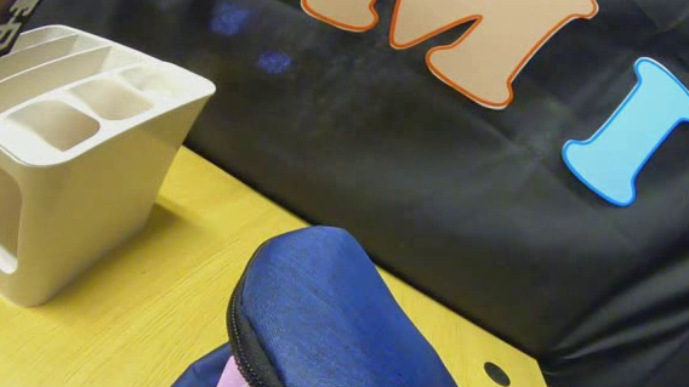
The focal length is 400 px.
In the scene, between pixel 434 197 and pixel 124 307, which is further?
pixel 434 197

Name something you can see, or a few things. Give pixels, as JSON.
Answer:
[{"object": "counter", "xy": [21, 374]}, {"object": "bookshelf", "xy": [56, 168]}]

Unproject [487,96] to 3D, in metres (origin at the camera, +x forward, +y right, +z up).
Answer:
(0.533, 0.197, 0.171)

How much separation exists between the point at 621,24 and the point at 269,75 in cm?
56.3

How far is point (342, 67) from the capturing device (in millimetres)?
570

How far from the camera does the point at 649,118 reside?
48.9cm

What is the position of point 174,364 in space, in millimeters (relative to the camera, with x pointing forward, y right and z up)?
(254, -140, -136)

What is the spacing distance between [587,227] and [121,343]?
2.140 feet

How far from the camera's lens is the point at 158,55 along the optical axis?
0.665 meters

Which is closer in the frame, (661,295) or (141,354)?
(141,354)

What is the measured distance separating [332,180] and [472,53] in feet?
0.993

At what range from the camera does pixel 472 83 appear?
0.533m

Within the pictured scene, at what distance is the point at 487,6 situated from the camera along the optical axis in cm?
48.9

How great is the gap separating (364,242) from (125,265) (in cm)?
38.6

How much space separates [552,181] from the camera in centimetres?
54.5

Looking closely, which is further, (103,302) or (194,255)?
(194,255)

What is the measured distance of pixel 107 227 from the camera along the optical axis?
314 mm

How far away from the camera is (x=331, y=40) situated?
1.845 ft
